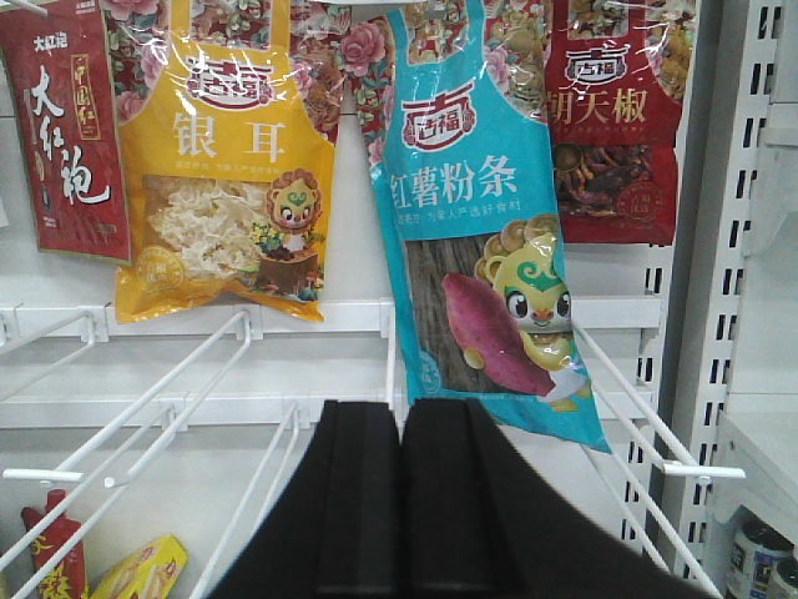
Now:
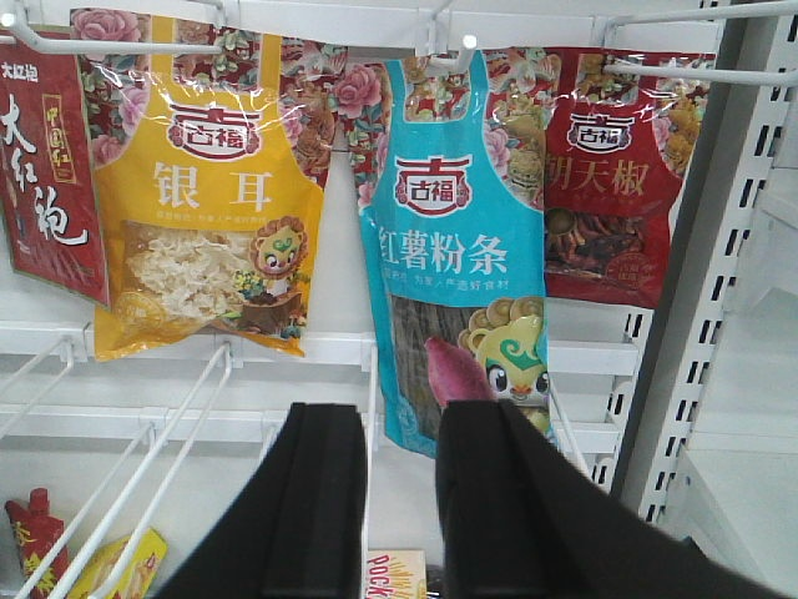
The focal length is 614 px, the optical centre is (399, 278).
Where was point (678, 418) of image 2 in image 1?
[713, 380]
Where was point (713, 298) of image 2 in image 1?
[731, 245]
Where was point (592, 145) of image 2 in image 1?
[590, 78]
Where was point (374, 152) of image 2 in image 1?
[382, 107]
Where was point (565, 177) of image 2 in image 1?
[567, 112]
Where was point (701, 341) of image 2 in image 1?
[725, 292]
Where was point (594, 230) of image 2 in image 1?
[601, 162]
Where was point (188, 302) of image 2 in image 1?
[207, 257]
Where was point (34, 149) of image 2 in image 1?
[62, 111]
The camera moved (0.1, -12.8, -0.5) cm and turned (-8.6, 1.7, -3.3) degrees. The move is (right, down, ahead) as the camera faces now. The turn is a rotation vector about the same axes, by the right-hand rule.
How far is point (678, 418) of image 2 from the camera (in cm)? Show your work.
In image 1: (713, 380)
Lens distortion: small
With the camera's turn undone = (713, 380) rotated by (8.6, -1.7, 3.3) degrees = (682, 303)
Parallax in y = 303 - 418 = -115 px
Pixels from centre = 303 - 278 = 25 px
Depth = (focal length × move down - pixels from centre × move ahead) / parallax = (614 × (-12.8) - 25 × (-0.5)) / (-115) = (-7859.2 - (-12.5)) / (-115) = -7846.7 / (-115) = 68.2 cm
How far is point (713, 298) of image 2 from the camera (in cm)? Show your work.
In image 1: (731, 245)
Lens distortion: small
With the camera's turn undone = (731, 245) rotated by (8.6, -1.7, 3.3) degrees = (717, 171)
Parallax in y = 171 - 298 = -127 px
Pixels from centre = 171 - 278 = -107 px
Depth = (focal length × move down - pixels from centre × move ahead) / parallax = (614 × (-12.8) - (-107) × (-0.5)) / (-127) = (-7859.2 - 53.5) / (-127) = -7912.7 / (-127) = 62.3 cm
